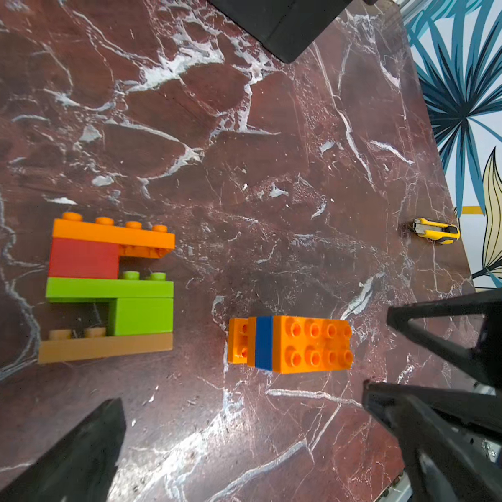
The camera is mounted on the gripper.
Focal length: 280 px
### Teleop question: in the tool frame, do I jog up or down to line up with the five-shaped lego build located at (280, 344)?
down

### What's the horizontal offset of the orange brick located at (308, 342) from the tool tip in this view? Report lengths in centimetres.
right: 3.3 centimetres

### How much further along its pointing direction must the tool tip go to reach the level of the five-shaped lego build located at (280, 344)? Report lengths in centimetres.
6.6 centimetres

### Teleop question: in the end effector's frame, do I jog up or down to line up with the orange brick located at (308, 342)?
down

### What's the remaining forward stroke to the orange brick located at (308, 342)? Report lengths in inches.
2.9 inches

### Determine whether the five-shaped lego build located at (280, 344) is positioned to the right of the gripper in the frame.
yes

